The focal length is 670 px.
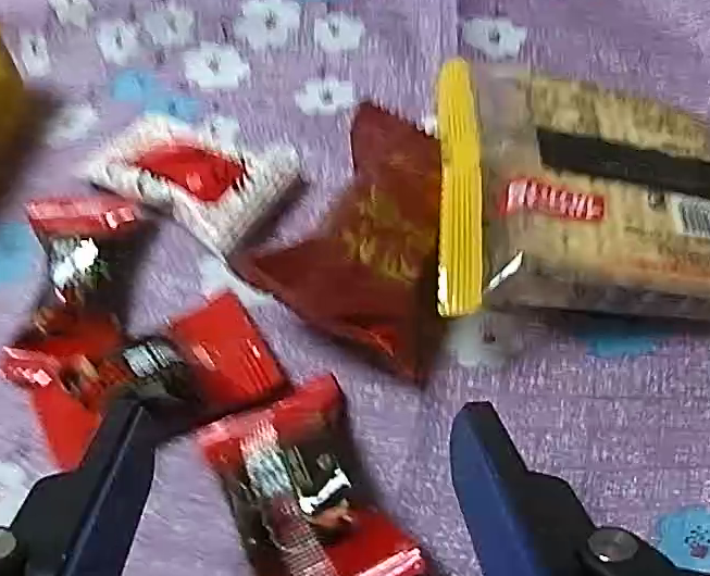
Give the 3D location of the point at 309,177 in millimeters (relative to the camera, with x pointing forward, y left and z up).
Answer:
(206, 14, 34)

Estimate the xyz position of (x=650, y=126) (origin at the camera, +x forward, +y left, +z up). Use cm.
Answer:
(17.3, -8.4, 4.4)

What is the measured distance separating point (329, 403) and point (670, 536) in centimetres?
8.9

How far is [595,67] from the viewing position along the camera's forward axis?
0.220 metres

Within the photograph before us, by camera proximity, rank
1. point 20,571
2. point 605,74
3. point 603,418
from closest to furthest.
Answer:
point 20,571
point 603,418
point 605,74

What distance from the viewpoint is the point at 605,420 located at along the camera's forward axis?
0.512ft

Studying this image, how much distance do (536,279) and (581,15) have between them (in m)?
0.148

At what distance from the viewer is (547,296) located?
0.505 feet

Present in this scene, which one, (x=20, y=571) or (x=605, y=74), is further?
(x=605, y=74)

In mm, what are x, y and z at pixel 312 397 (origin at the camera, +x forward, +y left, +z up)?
(158, 10, -26)

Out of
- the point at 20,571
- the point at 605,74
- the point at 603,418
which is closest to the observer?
the point at 20,571

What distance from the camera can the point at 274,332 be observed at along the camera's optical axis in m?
0.179

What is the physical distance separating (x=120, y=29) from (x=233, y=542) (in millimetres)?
204

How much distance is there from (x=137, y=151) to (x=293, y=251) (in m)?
0.084

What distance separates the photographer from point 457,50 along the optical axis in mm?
223

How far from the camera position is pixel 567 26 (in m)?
0.234

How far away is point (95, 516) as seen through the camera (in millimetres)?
84

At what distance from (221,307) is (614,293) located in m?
0.100

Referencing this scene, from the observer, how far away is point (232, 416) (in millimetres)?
158

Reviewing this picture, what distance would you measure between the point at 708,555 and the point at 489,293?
8.4 centimetres

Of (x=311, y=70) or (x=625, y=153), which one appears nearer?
(x=625, y=153)

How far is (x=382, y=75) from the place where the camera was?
0.227 m

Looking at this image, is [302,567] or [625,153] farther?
[625,153]
